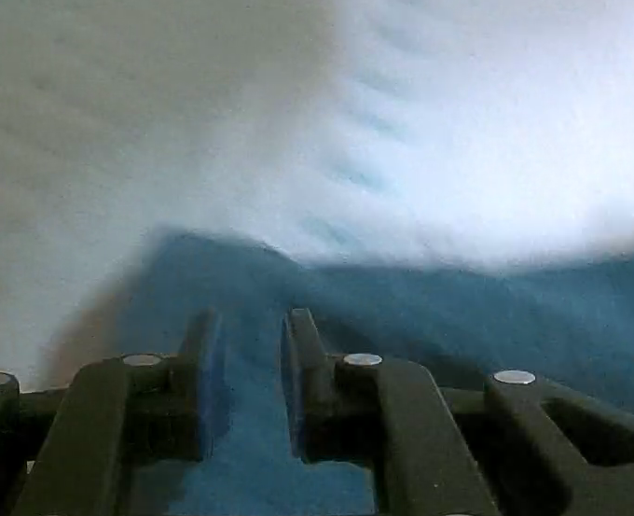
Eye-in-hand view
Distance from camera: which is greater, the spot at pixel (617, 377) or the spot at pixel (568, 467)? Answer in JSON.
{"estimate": "spot at pixel (617, 377)"}
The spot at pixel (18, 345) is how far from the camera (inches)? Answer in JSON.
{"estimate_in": 8.4}
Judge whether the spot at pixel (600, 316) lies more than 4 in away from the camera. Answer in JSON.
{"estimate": true}
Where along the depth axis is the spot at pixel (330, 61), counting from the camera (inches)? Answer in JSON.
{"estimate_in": 10.2}
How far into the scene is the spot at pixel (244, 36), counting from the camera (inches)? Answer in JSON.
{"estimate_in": 10.3}
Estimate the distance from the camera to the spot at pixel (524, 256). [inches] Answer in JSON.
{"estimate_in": 9.2}
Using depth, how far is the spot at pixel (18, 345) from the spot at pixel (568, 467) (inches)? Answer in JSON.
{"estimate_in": 7.4}
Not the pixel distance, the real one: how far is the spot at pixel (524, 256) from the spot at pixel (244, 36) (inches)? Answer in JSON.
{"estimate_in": 5.3}
